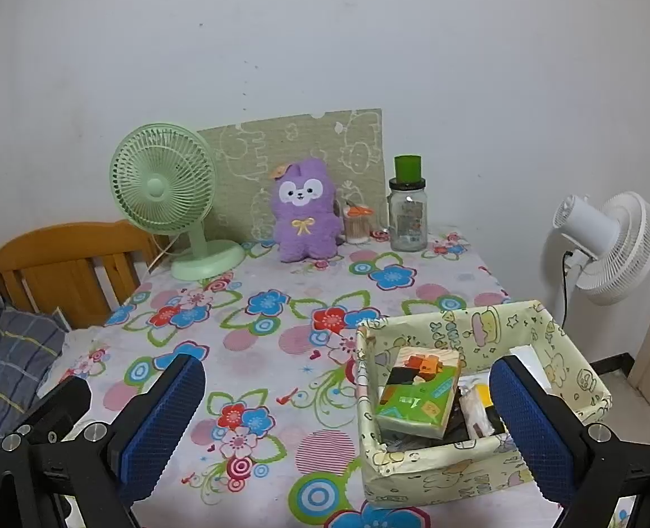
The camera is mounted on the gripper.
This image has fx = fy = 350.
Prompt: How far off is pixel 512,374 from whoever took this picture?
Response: around 9.3 centimetres

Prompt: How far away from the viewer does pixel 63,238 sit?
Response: around 81.2 centimetres

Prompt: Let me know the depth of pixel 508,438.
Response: around 18.1 centimetres

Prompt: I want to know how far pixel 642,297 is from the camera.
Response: around 86.4 centimetres

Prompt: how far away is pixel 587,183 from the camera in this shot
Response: around 71.9 centimetres

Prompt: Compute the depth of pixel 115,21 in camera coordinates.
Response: around 59.1 centimetres

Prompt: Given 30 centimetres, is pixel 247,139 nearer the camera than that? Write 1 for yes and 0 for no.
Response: 0

